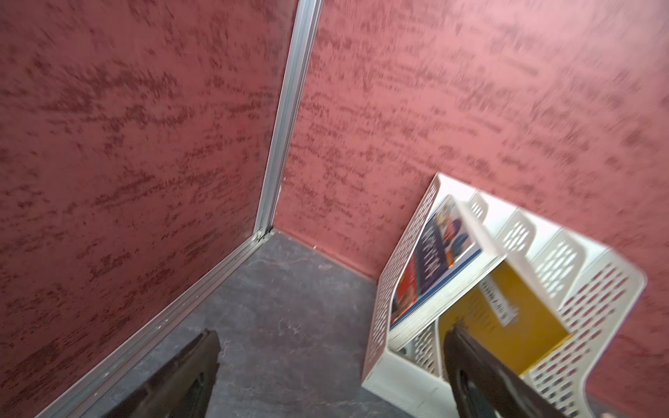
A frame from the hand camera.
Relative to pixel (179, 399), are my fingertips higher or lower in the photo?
higher
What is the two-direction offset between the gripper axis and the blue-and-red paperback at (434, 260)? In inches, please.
right by 6.5 inches and down by 6.1 inches
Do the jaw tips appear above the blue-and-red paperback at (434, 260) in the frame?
no
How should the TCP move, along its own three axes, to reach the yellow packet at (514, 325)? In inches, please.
right by 9.1 inches, down by 6.7 inches and forward by 5.4 inches
